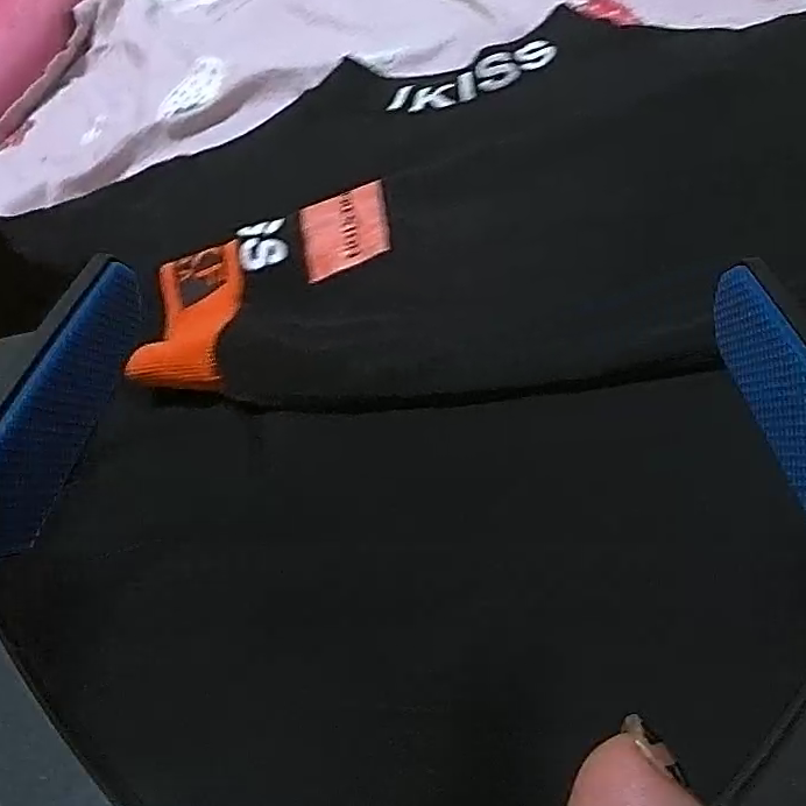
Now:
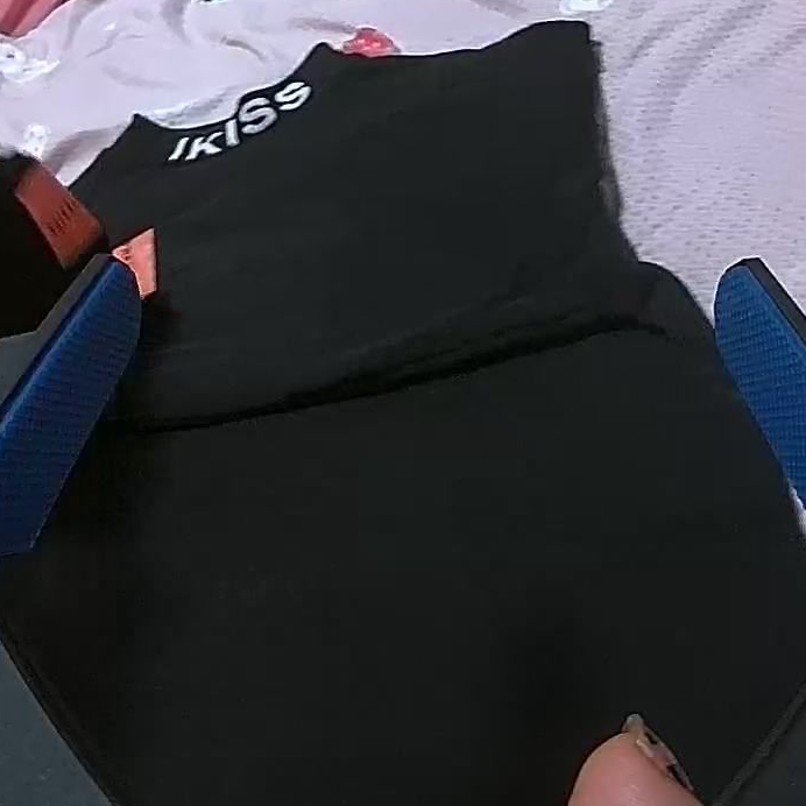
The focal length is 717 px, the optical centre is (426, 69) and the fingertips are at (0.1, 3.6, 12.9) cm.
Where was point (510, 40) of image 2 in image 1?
[772, 24]
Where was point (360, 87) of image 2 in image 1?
[611, 54]
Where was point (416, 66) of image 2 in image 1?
[670, 39]
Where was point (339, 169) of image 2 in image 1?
[593, 137]
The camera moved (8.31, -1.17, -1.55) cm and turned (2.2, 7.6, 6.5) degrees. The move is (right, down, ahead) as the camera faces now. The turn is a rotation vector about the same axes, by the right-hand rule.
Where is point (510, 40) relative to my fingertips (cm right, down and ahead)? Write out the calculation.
In image 1: (772, 24)
Lens distortion: too large to triangulate
Estimated depth ≈ 36.4 cm
Right of the camera = (x - centre x) × depth / focal length = (510 - 426) × 36.4 / 717 = 4.3 cm
Down from the camera = (y - centre y) × depth / focal length = (40 - 69) × 36.4 / 717 = -1.5 cm
Offset = (right, down, depth) - fingertips = (4.3, -1.5, 36.4) - (0.1, 3.6, 12.9) = (4.2, -5.1, 23.5) cm
If I closed now, would that point be between the fingertips? no
